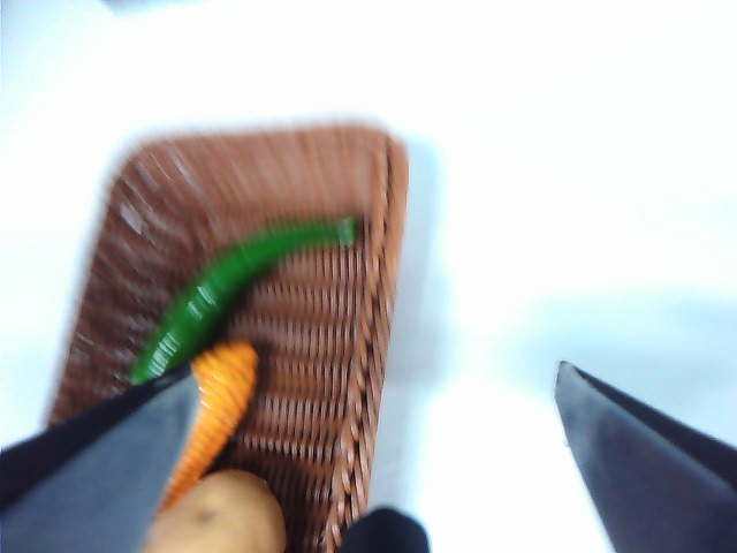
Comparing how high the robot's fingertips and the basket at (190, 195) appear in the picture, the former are lower.
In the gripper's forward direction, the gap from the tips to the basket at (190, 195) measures 220 mm.
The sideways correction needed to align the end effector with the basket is 121 mm to the left.
